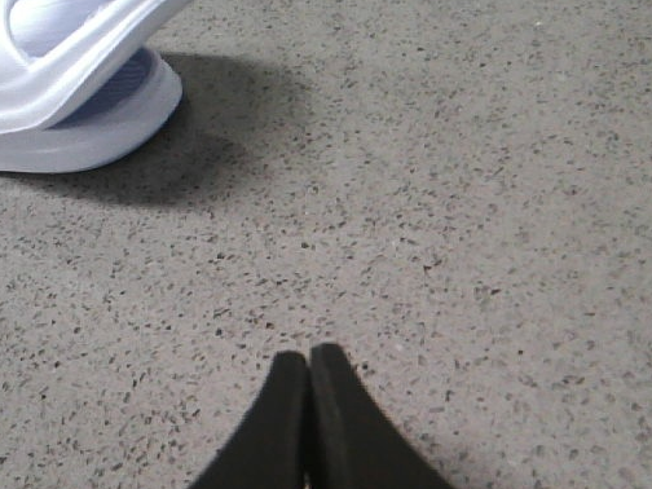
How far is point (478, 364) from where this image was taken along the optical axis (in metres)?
0.185

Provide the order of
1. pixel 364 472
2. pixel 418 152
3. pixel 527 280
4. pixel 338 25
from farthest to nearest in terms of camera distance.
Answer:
pixel 338 25 → pixel 418 152 → pixel 527 280 → pixel 364 472

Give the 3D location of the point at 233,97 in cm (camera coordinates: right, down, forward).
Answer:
(-4.3, -6.9, 29.4)

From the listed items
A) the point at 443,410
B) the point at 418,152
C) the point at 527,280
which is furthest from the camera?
the point at 418,152

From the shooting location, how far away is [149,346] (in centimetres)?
21.3

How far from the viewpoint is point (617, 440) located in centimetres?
16.4

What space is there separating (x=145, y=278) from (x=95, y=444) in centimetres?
6.2

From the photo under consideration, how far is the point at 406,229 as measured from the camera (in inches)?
8.74

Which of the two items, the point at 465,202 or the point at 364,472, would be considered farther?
the point at 465,202

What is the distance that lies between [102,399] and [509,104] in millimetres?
185

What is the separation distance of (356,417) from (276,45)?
0.852 feet

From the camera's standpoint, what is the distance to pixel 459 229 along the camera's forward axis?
0.217 m

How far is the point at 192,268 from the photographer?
0.758ft

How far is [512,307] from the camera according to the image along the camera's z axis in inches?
7.64

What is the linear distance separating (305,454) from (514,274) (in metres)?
0.129

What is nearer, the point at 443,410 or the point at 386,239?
the point at 443,410

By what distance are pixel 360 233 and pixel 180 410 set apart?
0.084 meters

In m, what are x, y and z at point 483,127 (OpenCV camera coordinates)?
(0.061, -0.046, 0.247)

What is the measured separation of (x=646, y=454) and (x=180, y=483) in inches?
4.81

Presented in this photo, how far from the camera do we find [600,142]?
229mm

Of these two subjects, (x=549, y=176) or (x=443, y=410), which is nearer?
(x=443, y=410)

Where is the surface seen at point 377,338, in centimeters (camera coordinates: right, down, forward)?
(1.6, 2.9, 19.7)

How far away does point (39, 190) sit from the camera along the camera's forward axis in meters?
0.279
